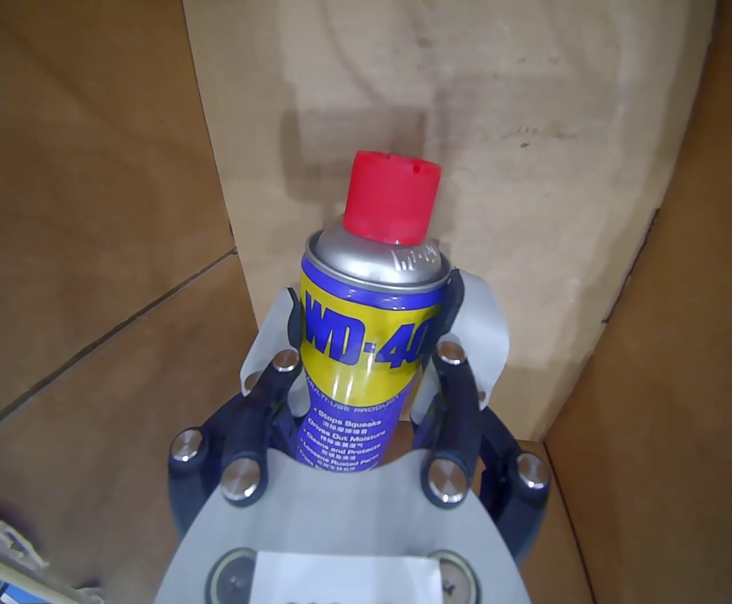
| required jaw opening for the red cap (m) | 0.029 |
